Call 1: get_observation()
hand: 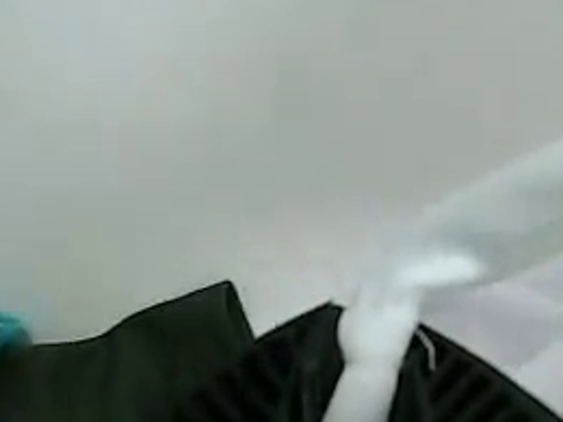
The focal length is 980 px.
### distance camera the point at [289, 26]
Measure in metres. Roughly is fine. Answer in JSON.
{"estimate_m": 0.31}

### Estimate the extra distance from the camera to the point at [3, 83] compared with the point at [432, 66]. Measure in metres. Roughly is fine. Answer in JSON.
{"estimate_m": 0.06}

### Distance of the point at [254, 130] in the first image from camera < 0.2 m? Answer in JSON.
{"estimate": false}

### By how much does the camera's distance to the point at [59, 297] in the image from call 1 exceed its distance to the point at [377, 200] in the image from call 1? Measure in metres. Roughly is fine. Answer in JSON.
{"estimate_m": 0.05}

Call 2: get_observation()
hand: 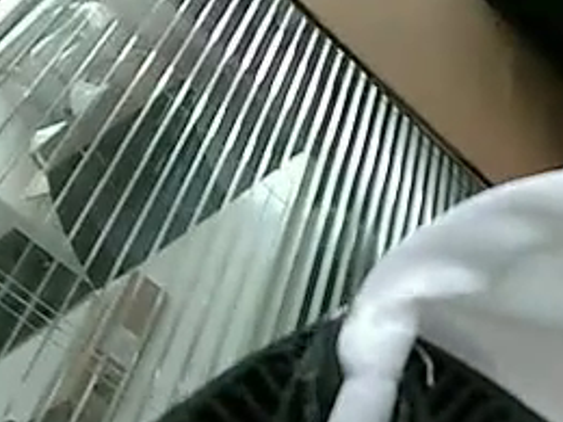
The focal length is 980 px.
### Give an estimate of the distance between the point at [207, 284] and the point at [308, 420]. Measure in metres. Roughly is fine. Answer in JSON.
{"estimate_m": 0.95}

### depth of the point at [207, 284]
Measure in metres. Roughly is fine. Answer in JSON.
{"estimate_m": 1.07}

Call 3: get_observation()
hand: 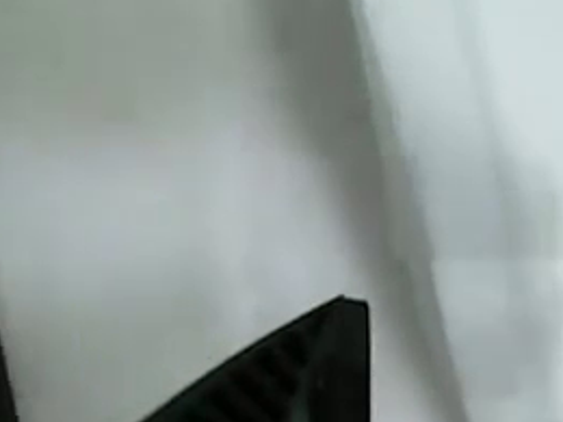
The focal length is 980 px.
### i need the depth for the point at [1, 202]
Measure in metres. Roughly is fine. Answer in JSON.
{"estimate_m": 0.17}

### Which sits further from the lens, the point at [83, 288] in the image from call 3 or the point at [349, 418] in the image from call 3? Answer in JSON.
{"estimate": "point at [83, 288] in the image from call 3"}

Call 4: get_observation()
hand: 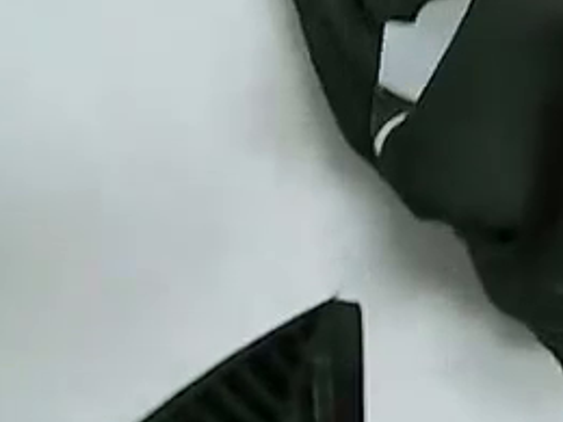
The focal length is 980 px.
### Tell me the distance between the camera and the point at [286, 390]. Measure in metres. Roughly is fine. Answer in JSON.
{"estimate_m": 0.11}

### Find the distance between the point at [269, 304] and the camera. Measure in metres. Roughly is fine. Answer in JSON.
{"estimate_m": 0.28}

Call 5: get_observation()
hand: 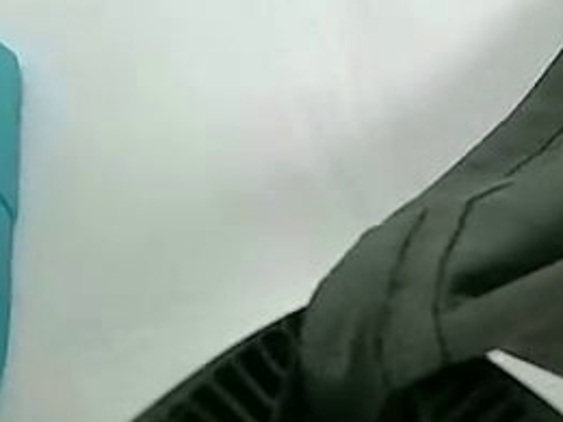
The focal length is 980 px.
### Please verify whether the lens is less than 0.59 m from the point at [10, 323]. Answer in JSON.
{"estimate": true}

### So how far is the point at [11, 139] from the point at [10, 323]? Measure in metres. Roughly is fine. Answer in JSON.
{"estimate_m": 0.06}

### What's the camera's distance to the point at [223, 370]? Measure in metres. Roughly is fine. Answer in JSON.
{"estimate_m": 0.12}

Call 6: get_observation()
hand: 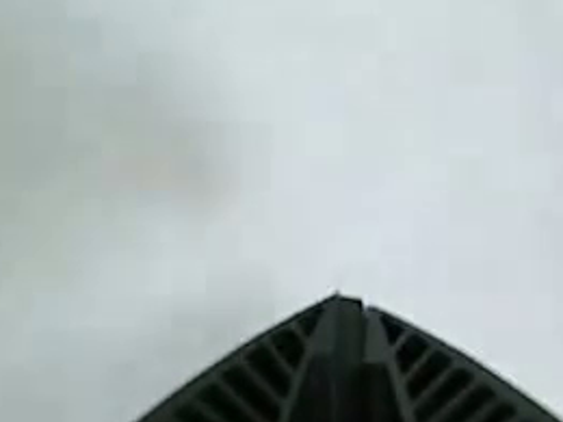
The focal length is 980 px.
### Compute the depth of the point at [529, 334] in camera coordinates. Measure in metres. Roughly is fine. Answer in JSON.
{"estimate_m": 0.17}

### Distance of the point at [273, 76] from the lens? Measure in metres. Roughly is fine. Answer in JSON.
{"estimate_m": 0.15}

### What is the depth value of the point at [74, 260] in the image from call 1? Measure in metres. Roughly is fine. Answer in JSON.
{"estimate_m": 0.35}

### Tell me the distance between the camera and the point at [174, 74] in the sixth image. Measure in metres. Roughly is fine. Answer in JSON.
{"estimate_m": 0.15}

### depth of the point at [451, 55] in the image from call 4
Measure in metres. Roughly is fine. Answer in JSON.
{"estimate_m": 0.23}

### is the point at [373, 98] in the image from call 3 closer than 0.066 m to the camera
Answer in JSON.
{"estimate": false}

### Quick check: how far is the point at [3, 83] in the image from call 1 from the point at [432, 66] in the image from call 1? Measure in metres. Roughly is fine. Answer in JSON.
{"estimate_m": 0.15}

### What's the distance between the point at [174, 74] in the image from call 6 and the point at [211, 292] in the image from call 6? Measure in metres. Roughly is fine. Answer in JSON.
{"estimate_m": 0.04}

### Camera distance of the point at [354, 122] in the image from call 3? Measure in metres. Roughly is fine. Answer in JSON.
{"estimate_m": 0.15}

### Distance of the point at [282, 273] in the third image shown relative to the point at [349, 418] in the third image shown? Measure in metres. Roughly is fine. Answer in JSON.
{"estimate_m": 0.05}

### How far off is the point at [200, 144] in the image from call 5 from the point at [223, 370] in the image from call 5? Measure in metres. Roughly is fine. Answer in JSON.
{"estimate_m": 0.20}

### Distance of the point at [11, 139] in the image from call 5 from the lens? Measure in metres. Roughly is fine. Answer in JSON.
{"estimate_m": 0.34}

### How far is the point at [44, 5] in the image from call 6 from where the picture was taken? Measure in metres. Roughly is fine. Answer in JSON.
{"estimate_m": 0.15}

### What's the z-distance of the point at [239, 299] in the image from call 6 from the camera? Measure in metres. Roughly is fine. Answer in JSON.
{"estimate_m": 0.17}

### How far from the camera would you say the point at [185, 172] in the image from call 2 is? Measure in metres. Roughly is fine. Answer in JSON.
{"estimate_m": 1.14}

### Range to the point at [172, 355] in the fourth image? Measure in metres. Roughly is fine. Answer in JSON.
{"estimate_m": 0.29}

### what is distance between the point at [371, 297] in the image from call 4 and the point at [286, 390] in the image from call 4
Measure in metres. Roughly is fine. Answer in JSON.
{"estimate_m": 0.16}

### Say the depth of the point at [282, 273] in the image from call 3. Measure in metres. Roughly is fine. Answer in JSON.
{"estimate_m": 0.17}

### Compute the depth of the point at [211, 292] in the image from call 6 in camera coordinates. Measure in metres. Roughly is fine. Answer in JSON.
{"estimate_m": 0.17}

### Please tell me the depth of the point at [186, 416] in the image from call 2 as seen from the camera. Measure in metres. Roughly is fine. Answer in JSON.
{"estimate_m": 0.11}

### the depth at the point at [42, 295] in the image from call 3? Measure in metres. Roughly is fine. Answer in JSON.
{"estimate_m": 0.17}

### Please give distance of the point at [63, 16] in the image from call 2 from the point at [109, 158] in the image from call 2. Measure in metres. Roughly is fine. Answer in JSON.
{"estimate_m": 0.19}

